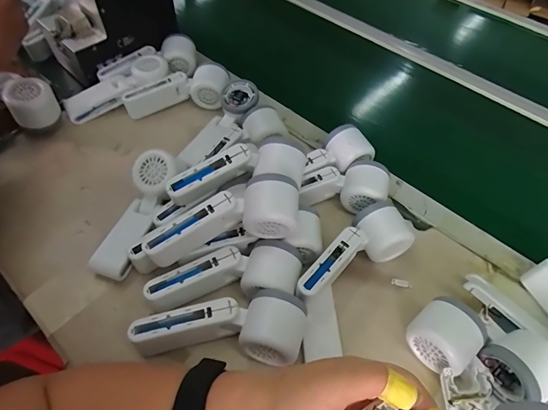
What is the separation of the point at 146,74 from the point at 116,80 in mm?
50

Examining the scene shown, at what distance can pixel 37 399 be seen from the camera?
276 millimetres

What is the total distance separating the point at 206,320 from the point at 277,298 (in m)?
0.07

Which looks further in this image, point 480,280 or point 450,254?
point 450,254

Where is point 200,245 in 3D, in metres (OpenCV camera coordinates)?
(-0.079, 0.044, 0.381)

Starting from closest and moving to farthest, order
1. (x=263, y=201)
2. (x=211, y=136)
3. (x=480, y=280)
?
1. (x=263, y=201)
2. (x=480, y=280)
3. (x=211, y=136)

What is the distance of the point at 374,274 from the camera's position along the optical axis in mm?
423

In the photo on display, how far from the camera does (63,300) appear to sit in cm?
37.6

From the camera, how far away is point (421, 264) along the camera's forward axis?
17.21 inches

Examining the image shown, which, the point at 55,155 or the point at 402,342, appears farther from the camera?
the point at 55,155

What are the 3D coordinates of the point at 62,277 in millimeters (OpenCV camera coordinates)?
(-230, 79, 389)

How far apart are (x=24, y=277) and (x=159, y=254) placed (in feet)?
0.52

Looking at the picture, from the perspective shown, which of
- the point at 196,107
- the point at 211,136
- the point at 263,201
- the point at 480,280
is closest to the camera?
the point at 263,201

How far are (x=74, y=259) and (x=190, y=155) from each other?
0.624 feet

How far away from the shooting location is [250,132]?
48.5 cm

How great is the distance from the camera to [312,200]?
0.46m

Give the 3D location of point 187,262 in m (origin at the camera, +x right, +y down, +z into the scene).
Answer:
(-0.092, 0.061, 0.377)

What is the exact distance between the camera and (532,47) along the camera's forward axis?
0.78 m

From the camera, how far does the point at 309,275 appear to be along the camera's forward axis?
37.0 centimetres

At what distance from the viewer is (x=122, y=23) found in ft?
1.70

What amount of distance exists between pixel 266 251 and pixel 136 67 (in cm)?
35.0

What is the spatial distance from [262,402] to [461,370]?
0.20 m

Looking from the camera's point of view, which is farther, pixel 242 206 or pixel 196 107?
pixel 196 107
